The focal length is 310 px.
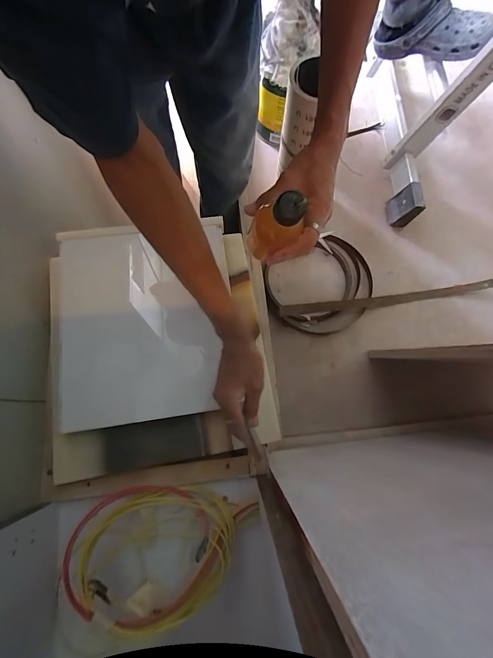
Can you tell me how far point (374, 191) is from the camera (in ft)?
2.73

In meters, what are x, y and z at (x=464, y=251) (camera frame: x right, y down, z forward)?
(0.560, -0.199, 0.787)

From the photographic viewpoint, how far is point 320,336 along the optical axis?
730 millimetres

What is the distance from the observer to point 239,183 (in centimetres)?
69.8

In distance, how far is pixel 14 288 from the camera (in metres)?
0.45

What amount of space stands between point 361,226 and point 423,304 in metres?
0.26

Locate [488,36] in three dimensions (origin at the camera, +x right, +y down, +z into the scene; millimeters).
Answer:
(483, -584, 613)

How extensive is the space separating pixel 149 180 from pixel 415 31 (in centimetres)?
73.8

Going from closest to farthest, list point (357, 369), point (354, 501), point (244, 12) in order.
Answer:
point (354, 501)
point (244, 12)
point (357, 369)

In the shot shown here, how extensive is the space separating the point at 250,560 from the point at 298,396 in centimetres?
30.6

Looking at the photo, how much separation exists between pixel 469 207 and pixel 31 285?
1055 millimetres

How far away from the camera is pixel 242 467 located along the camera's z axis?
0.49 m

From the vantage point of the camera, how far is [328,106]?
340mm

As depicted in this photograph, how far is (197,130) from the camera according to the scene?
59.6 cm

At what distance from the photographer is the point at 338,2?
304mm

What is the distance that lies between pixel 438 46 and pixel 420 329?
0.62 metres

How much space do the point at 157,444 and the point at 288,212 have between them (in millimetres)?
383

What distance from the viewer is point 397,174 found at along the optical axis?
2.591ft

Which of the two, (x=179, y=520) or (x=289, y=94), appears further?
(x=289, y=94)

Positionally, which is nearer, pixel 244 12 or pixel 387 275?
pixel 244 12

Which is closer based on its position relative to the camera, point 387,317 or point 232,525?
point 232,525

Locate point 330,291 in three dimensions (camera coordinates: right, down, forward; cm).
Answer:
(20.4, -9.2, 74.7)

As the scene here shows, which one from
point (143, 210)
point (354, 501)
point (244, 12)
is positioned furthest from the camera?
point (244, 12)
